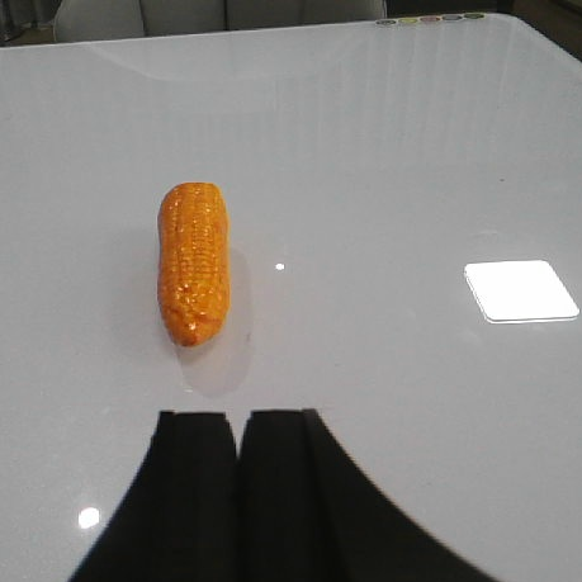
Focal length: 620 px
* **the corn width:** 38 mm
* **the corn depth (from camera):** 368 mm
